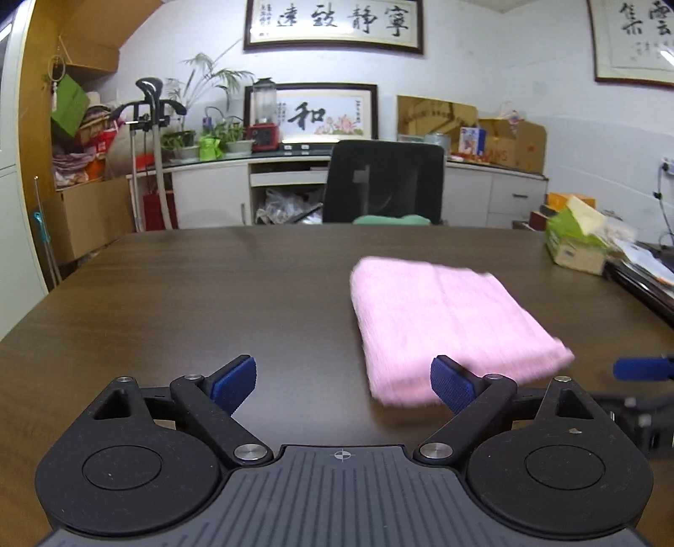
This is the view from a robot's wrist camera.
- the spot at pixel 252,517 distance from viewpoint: 4.1 centimetres
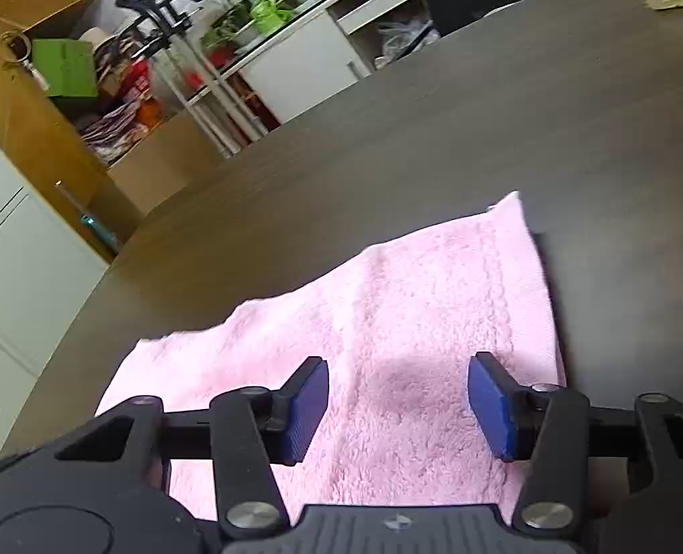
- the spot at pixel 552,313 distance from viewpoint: 16.0 centimetres
